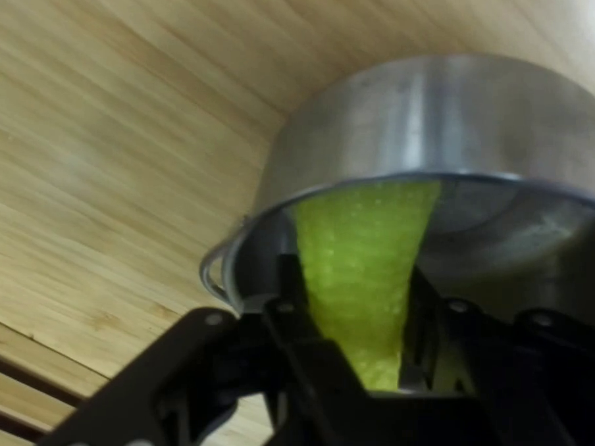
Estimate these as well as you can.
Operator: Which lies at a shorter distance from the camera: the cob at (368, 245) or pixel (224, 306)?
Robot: cob at (368, 245)
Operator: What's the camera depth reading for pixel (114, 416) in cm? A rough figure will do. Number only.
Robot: 8
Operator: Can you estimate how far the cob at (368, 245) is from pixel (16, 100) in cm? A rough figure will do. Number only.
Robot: 13
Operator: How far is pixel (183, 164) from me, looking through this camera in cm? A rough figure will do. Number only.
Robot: 18
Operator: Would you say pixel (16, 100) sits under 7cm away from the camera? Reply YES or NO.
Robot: NO
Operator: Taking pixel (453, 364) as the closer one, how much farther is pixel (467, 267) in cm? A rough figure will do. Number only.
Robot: 8
